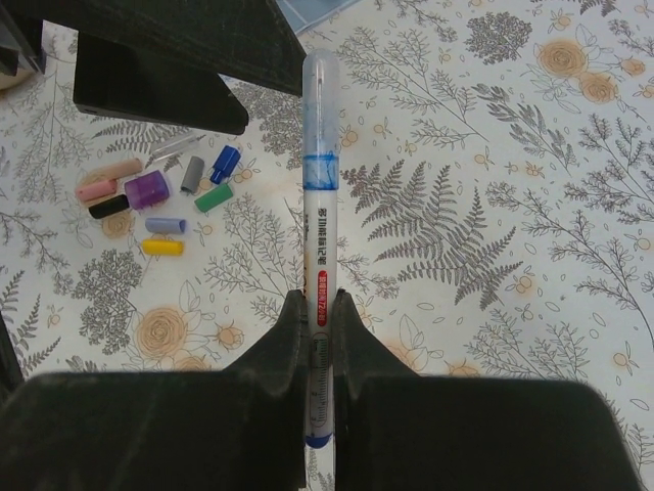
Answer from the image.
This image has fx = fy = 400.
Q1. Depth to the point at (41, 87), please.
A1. 39.5 cm

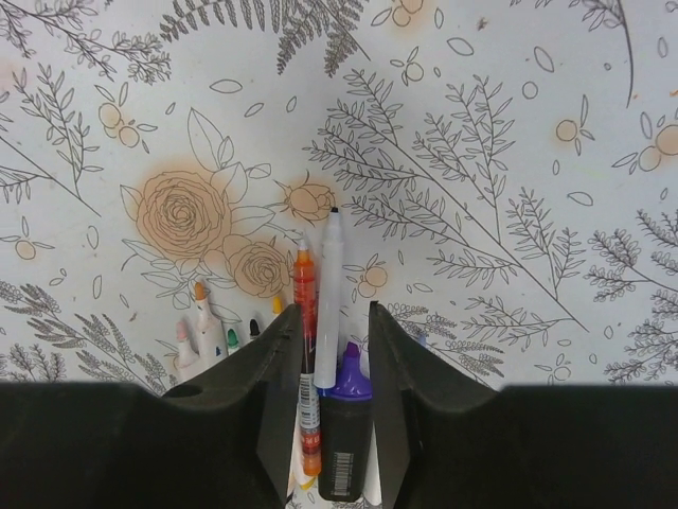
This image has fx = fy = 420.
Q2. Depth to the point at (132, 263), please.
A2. 18.9 cm

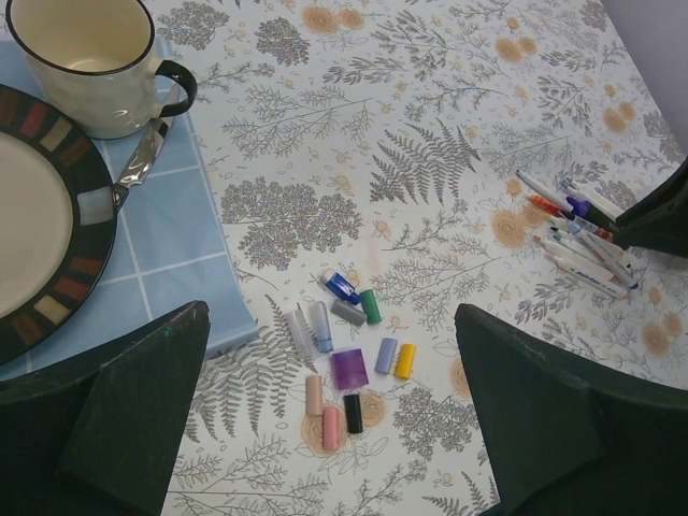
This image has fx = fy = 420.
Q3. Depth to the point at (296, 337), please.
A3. 35.0 cm

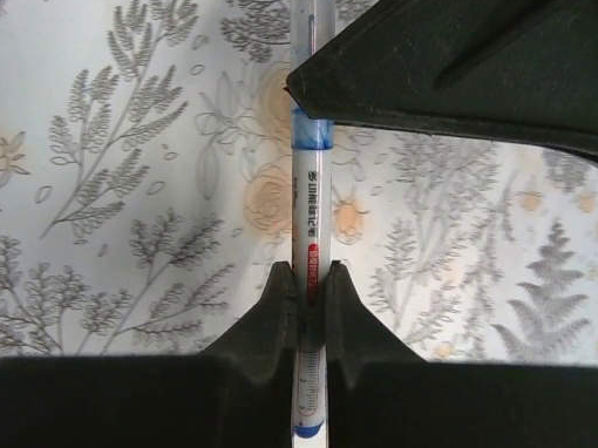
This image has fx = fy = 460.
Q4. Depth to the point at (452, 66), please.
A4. 10.3 cm

